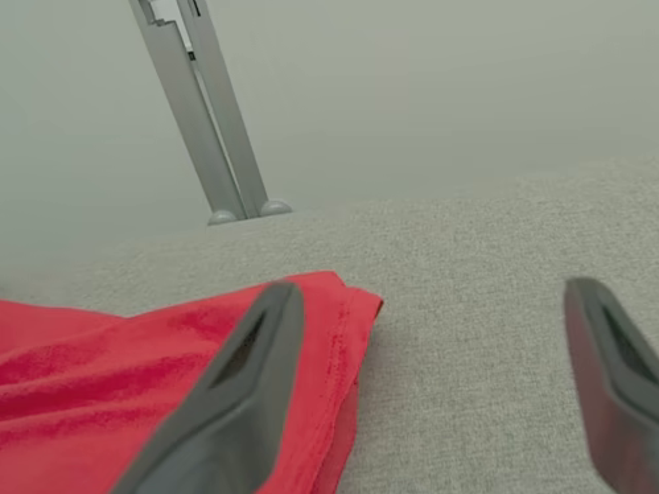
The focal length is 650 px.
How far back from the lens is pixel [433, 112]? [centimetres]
About 74.1 cm
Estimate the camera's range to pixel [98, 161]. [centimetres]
About 80.6 cm
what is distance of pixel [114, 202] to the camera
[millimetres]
About 831 mm
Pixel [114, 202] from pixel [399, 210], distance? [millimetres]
About 503 mm
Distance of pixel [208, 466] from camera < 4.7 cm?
No
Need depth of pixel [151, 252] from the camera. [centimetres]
About 45.8 cm
